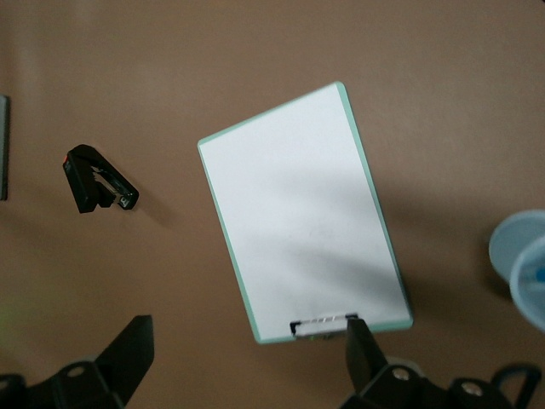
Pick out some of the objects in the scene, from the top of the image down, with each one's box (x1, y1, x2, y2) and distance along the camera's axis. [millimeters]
- green clipboard: [198, 82, 412, 343]; 433 mm
- black stapler: [63, 144, 139, 213]; 494 mm
- translucent plastic cup: [489, 210, 545, 332]; 283 mm

